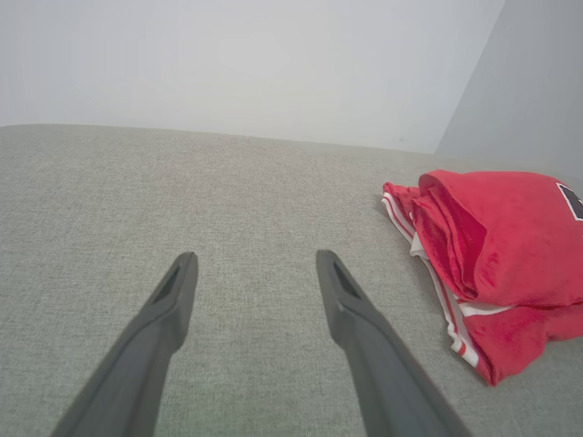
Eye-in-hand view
Estimate depth: the point at x=95, y=89.
=> 0.54 m
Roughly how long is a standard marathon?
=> About 42 kilometres
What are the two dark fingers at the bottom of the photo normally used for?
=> Gripping and picking things up
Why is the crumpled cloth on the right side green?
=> The crumpled cloth isn't green; it is red with some white trim.
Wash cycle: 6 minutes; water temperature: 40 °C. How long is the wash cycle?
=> The wash cycle is 6 minutes long.
Looking at this photo, what's the depth of the garment located at x=517, y=254?
=> 0.23 m
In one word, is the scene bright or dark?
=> Bright
